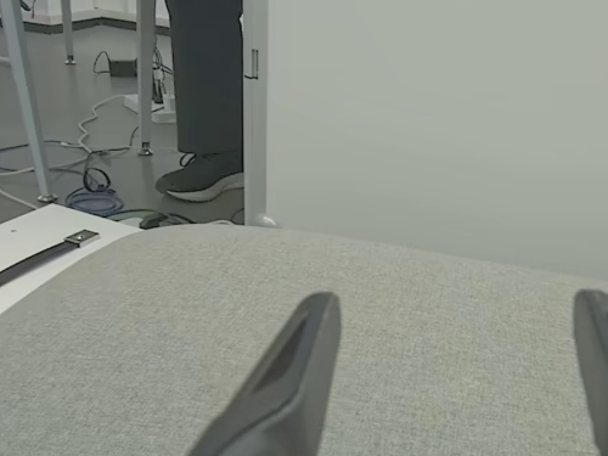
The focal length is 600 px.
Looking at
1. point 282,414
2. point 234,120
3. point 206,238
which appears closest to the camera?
point 282,414

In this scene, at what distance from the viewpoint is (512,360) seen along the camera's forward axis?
0.356 metres

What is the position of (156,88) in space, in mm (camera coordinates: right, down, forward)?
(-425, -413, 1925)

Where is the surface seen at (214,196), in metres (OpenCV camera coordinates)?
(-0.203, -0.073, 1.487)

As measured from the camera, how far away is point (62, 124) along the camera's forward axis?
1.981 metres

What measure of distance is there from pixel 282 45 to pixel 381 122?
0.143 m

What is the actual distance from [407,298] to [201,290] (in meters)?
0.147

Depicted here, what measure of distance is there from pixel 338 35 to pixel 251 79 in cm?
12.7

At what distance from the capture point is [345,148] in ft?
2.485

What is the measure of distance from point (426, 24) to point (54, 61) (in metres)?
2.317

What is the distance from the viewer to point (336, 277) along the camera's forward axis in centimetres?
45.7

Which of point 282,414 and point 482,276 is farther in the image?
point 482,276

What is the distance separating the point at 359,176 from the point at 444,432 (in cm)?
49.5

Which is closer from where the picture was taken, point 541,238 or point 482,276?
point 482,276

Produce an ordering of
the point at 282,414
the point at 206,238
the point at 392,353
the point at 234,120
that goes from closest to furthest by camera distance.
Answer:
the point at 282,414
the point at 392,353
the point at 206,238
the point at 234,120

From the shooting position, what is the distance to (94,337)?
0.399m

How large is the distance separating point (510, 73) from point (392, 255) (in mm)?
288

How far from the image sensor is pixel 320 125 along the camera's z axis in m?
0.757

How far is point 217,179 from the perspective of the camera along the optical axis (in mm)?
1470

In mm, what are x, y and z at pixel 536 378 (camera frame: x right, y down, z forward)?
(141, 92, 339)

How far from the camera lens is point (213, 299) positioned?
0.430 metres

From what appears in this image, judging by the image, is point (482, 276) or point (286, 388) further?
point (482, 276)

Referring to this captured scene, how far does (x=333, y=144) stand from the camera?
0.761 meters
